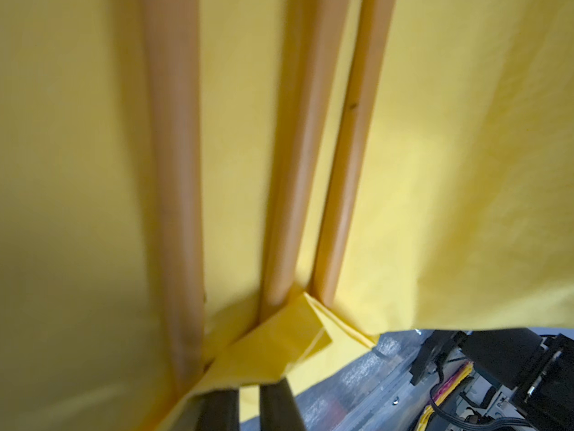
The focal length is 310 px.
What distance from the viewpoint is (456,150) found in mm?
103

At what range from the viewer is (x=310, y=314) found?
9.2 centimetres

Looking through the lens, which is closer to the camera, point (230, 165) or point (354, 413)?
point (230, 165)

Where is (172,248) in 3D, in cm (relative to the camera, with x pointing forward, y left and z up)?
(6.0, 2.3, -0.6)

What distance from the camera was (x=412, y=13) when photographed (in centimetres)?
7.7

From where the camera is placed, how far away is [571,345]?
1.099 ft

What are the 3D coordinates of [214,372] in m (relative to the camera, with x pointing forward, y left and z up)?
(0.082, 0.020, -0.039)

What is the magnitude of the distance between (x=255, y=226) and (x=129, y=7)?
4.9cm

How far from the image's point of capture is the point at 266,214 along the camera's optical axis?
2.99 inches

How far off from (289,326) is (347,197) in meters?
0.038

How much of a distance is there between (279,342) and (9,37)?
0.083 metres

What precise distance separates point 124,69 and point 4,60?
0.048 ft

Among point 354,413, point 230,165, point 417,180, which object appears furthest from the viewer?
point 354,413

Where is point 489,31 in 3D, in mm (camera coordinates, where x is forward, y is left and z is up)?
(90, -54, 47)

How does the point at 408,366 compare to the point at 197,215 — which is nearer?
the point at 197,215

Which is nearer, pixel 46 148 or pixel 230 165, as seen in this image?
pixel 46 148

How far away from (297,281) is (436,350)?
0.961ft

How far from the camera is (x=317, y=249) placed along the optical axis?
0.321 feet

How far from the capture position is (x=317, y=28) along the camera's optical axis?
0.059 m

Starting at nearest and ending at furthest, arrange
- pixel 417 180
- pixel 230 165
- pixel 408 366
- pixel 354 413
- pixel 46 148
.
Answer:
1. pixel 46 148
2. pixel 230 165
3. pixel 417 180
4. pixel 354 413
5. pixel 408 366

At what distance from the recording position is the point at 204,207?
63mm

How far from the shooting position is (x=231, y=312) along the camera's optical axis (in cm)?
8.3

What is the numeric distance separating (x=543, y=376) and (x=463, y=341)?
0.213 ft
